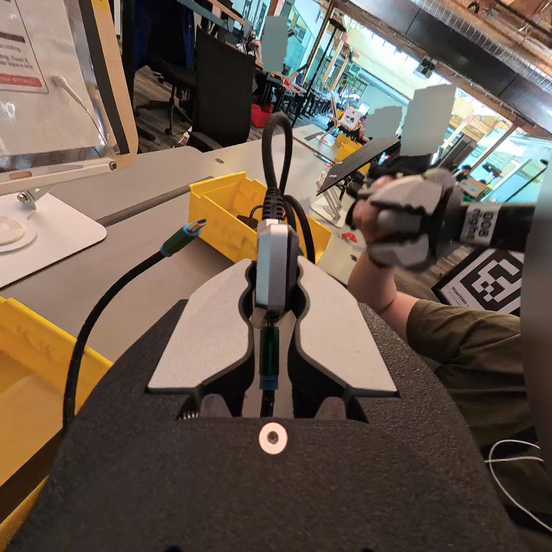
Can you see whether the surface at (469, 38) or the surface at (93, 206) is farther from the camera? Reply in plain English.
The surface at (469, 38) is more distant.
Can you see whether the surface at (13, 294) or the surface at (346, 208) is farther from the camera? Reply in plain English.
The surface at (346, 208) is more distant.
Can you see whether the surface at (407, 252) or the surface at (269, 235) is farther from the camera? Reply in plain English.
The surface at (407, 252) is more distant.
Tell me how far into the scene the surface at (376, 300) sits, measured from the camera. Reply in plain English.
It's about 46.4 centimetres away.
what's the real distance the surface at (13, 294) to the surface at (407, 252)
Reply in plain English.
Approximately 45.2 centimetres.
